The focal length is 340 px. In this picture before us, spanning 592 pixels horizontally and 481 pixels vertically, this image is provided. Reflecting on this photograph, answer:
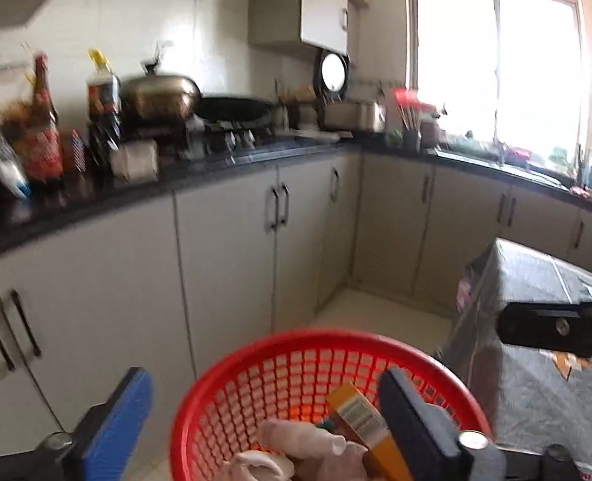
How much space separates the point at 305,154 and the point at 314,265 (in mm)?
480

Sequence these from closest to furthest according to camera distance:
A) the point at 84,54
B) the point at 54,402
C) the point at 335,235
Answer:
the point at 54,402, the point at 84,54, the point at 335,235

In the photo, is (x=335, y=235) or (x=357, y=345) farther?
(x=335, y=235)

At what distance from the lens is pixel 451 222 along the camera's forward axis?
1.46m

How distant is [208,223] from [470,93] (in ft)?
6.02

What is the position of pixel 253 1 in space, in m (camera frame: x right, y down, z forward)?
(-0.178, -1.221, 1.361)

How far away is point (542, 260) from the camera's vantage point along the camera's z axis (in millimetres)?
498

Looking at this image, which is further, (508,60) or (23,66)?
(508,60)

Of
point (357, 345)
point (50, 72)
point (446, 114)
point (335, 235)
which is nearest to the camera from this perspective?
point (357, 345)

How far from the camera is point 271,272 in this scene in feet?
3.50

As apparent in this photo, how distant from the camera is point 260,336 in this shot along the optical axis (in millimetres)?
1110

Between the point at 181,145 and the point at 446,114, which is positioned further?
the point at 446,114

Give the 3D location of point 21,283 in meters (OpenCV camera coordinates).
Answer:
(-0.417, 0.052, 0.380)

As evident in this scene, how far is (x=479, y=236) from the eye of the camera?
139.6 cm

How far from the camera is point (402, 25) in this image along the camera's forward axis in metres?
1.71

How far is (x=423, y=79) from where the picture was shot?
1845 millimetres

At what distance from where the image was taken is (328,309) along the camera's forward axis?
159.9cm

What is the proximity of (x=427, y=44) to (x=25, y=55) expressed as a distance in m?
2.09

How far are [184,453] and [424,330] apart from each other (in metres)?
1.53

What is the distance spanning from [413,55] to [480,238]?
1240 millimetres

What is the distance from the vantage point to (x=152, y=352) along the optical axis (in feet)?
2.19

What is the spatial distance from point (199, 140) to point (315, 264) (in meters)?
0.66

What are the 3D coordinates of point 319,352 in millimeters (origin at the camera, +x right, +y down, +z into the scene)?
(20, 93, 268)
